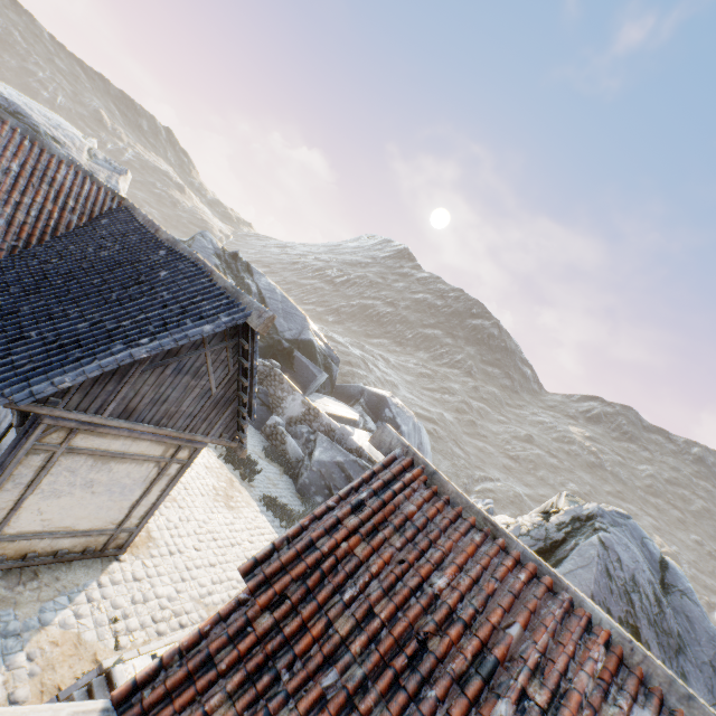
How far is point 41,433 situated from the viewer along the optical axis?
5.36 m

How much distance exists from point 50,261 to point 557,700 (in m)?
10.5

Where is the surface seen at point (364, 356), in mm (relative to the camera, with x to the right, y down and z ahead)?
(1036, -282, 60250)

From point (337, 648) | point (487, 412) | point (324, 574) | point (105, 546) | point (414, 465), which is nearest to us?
point (337, 648)

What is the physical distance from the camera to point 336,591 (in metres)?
3.71

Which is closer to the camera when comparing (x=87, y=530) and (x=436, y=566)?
(x=436, y=566)

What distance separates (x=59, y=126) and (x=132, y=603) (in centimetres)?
2799

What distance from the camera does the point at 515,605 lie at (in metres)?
3.71

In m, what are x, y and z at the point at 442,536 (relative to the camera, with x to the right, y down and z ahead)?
(1.00, 2.11, 4.24)

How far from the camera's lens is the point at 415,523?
4.32m

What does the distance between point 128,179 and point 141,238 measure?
21.5 metres

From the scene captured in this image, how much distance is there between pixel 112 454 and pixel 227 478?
744cm

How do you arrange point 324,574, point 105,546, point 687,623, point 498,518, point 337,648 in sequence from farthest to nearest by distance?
point 498,518, point 687,623, point 105,546, point 324,574, point 337,648

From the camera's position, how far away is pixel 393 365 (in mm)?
71312

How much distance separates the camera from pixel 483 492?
137 ft

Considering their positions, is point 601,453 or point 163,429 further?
point 601,453

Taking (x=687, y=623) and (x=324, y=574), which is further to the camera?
(x=687, y=623)

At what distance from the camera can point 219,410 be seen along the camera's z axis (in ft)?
24.8

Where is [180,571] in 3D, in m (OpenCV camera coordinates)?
(-4.12, 4.95, 8.32)

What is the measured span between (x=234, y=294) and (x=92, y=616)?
6196 mm

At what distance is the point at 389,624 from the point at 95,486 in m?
5.82

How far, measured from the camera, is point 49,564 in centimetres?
657

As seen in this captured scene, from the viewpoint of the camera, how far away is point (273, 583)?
367cm
